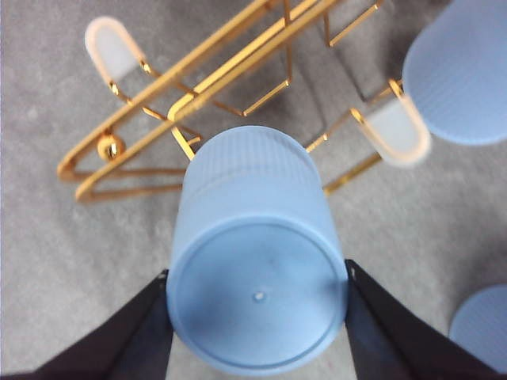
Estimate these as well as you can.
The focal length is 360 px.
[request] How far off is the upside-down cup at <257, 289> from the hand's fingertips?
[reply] 1.5 centimetres
